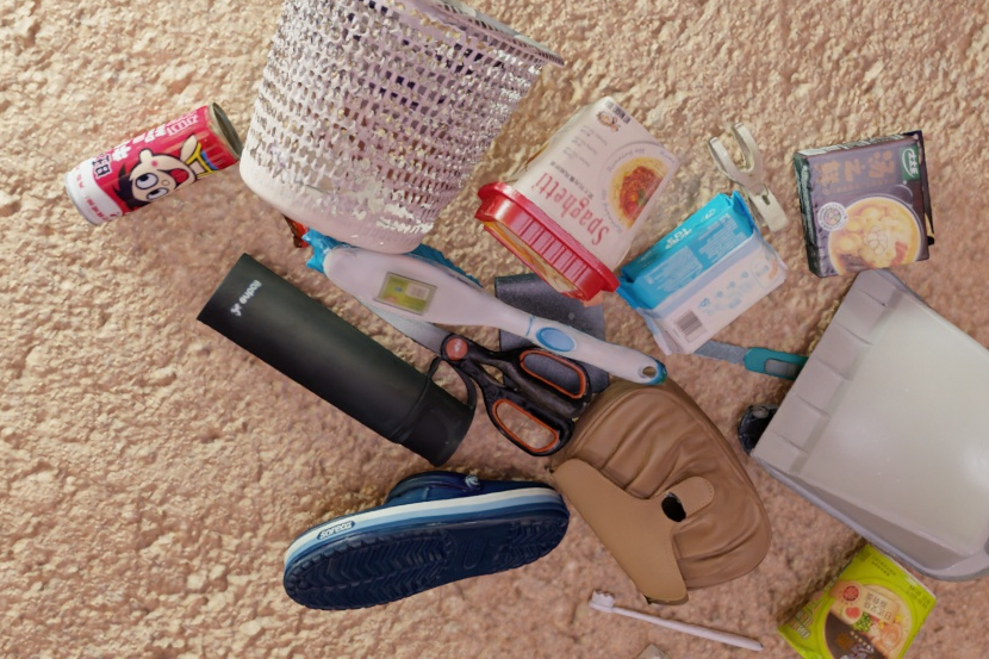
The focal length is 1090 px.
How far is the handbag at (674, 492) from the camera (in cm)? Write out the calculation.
Edge pixels: (597, 396), (742, 577)
True size parallel to the image plane ≈ 20.7 cm
Apparent size = √((742 − 597)² + (577 − 396)²) = 232 px
Distance from the camera = focal length × true size ÷ apparent size = 1090 × 20.7 ÷ 232 = 97.3 cm
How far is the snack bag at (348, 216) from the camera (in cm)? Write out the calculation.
Edge pixels: (270, 198), (409, 250)
True size parallel to the image plane ≈ 12.7 cm
Apparent size = √((409 − 270)² + (250 − 198)²) = 148 px
Distance from the camera = focal length × true size ÷ apparent size = 1090 × 12.7 ÷ 148 = 93.5 cm
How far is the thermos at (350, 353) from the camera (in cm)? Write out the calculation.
Edge pixels: (218, 288), (465, 435)
True size parallel to the image plane ≈ 24.9 cm
Apparent size = √((465 − 218)² + (435 − 288)²) = 287 px
Distance from the camera = focal length × true size ÷ apparent size = 1090 × 24.9 ÷ 287 = 94.6 cm
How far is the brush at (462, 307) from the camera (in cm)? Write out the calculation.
Edge pixels: (307, 261), (659, 362)
True size parallel to the image plane ≈ 30.7 cm
Apparent size = √((659 − 307)² + (362 − 261)²) = 366 px
Distance from the camera = focal length × true size ÷ apparent size = 1090 × 30.7 ÷ 366 = 91.4 cm
